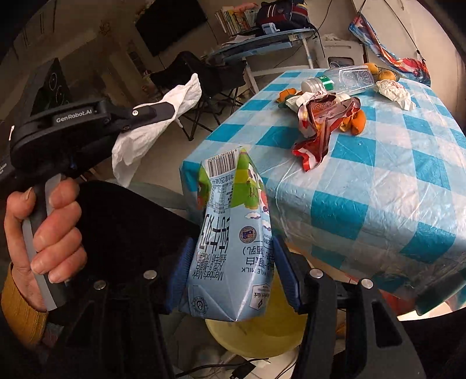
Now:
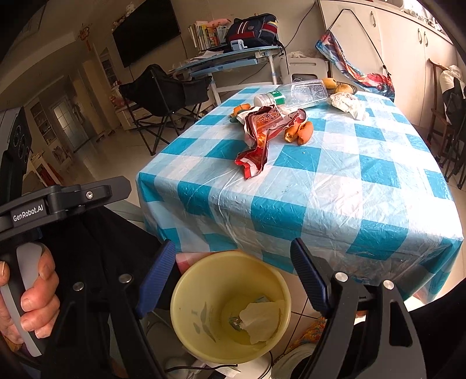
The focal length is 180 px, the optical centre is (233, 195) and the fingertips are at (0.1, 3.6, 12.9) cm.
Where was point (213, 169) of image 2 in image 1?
[267, 158]
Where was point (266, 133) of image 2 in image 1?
[322, 122]
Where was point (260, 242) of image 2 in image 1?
[313, 237]
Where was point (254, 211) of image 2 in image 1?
[315, 207]
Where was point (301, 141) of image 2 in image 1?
[356, 131]
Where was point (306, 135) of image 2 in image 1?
[360, 125]
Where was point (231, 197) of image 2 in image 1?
[291, 191]
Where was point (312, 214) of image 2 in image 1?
[374, 214]
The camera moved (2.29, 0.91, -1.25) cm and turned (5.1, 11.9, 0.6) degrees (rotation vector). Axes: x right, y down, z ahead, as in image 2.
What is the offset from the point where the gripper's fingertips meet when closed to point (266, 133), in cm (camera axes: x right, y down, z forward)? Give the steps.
Match in image 1: (322, 122)
Lens distortion: too large to triangulate
Estimated depth ≈ 19.6 cm
Right of the camera ≈ 3.8 cm
Down from the camera ≈ -7.2 cm
Offset = (right, down, depth) − fingertips = (3.8, -7.2, 19.6) − (0.1, 3.6, 12.9) = (3.7, -10.8, 6.7) cm
Between the fingers? no
